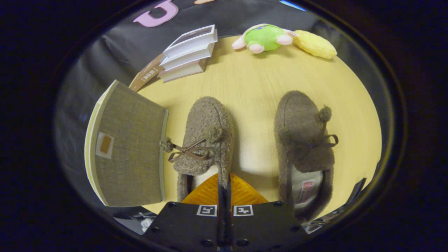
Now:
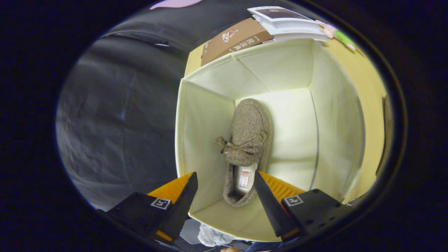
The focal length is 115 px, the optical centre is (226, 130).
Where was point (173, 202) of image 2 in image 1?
on the gripper
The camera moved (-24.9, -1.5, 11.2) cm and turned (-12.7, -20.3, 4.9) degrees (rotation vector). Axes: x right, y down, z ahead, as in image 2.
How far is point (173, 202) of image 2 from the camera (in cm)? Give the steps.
In image 1: it moves with the camera, so can't triangulate
Depth by eye ≈ 7.1 cm
